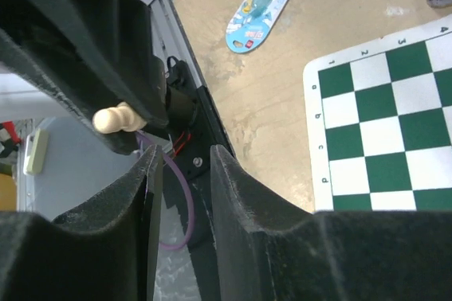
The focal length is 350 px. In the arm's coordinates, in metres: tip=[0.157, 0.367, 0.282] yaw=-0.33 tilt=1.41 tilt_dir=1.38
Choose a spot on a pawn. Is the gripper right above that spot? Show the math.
Pawn: pixel (117, 119)
Spot straight below the gripper: (375, 222)
Offset right in the image ≈ -0.024 m
Offset up in the image ≈ 0.016 m
Image right, in the arm's axes = (cos(yaw), sin(yaw)) = (cos(-0.33), sin(-0.33)) = (0.946, -0.324)
Image up, in the arm's axes = (-sin(yaw), cos(yaw)) = (0.324, 0.946)
Move = offset right × image right + offset up × image up = -0.024 × (0.946, -0.324) + 0.016 × (0.324, 0.946) = (-0.018, 0.023) m
New position = tip + move = (0.157, 0.367) + (-0.018, 0.023) = (0.139, 0.390) m
Distance to move = √((-0.018)² + 0.023²) = 0.029 m
Lined up (within 0.02 m)? 0.029 ≥ 0.02, so no
